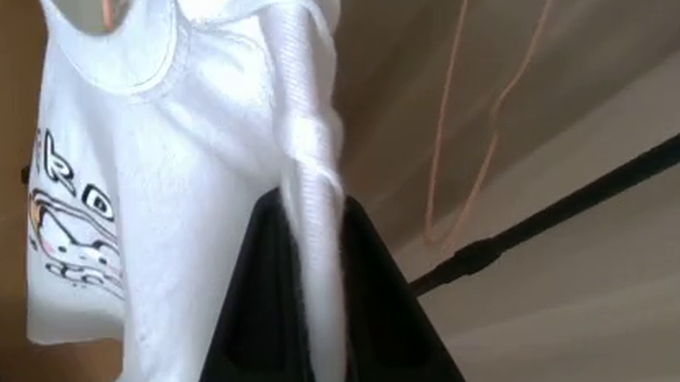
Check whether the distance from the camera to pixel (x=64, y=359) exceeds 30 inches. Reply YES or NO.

YES

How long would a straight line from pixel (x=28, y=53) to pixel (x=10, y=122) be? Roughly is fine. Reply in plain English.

I'd say 8 inches.

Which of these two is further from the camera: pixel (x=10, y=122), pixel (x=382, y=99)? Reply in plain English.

Pixel (x=10, y=122) is deeper.

